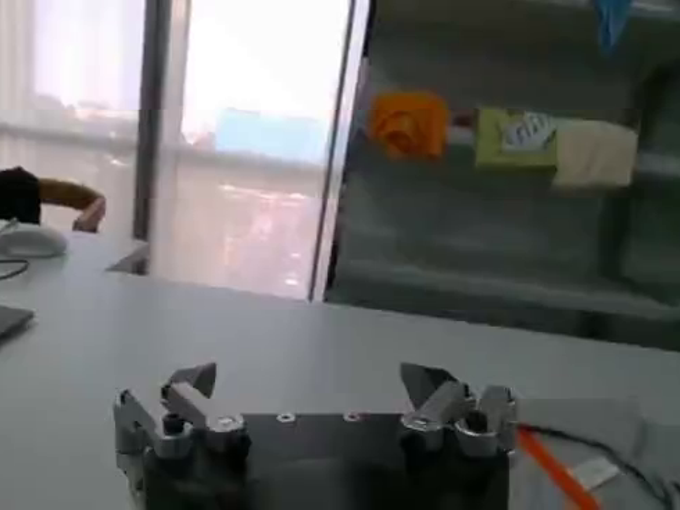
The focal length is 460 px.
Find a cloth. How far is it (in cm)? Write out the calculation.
Position in the image: (597, 145)
Edges: (559, 152), (635, 158)
Size in pixels = sqrt((635 - 559)^2 + (158 - 152)^2) = 76 px
Physical size ≈ 18.9 cm
Depth = focal length * physical size / size in pixels = 460 * 18.9 / 76 = 114.4 cm
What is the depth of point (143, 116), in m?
1.725
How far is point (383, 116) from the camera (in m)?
1.095
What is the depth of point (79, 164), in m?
1.809
